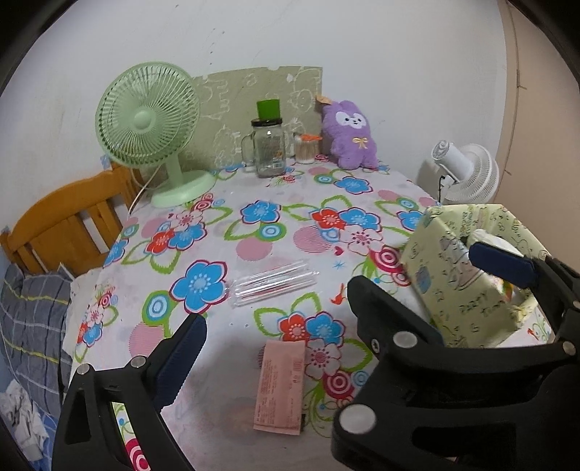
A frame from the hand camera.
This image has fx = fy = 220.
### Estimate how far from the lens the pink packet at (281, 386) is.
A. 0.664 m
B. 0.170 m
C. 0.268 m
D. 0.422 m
B

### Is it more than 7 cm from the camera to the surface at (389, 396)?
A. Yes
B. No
B

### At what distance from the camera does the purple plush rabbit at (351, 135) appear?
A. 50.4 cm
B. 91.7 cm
A

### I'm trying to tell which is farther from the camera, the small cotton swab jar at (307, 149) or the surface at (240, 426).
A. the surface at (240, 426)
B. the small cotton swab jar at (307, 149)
B

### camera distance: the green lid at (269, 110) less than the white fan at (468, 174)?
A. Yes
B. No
A

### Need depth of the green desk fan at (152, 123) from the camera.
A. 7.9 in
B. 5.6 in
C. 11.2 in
C

